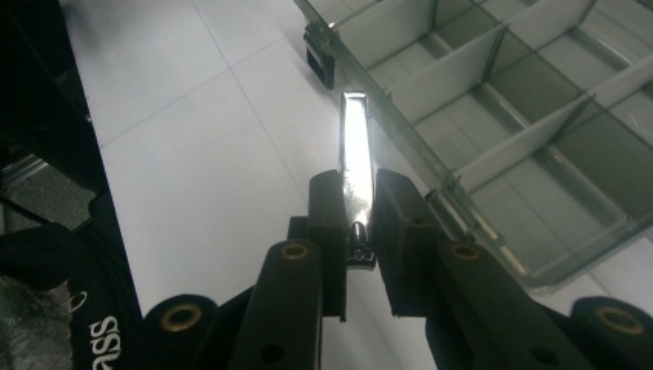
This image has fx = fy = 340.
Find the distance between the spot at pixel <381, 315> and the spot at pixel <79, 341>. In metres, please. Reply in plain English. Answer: The vector from the spot at pixel <381, 315> to the spot at pixel <79, 341> has a length of 0.182 metres.
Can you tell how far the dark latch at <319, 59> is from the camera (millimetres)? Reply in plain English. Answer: The depth of the dark latch at <319, 59> is 186 millimetres.
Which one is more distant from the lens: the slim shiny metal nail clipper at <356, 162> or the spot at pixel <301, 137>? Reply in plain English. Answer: Of the slim shiny metal nail clipper at <356, 162> and the spot at pixel <301, 137>, the camera is farther from the spot at pixel <301, 137>.
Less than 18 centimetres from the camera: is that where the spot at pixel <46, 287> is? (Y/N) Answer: N.
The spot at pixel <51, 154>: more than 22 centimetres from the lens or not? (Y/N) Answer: Y.
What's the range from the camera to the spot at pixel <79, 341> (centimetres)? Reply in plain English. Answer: Along the camera's viewing axis, the spot at pixel <79, 341> is 20.0 centimetres out.
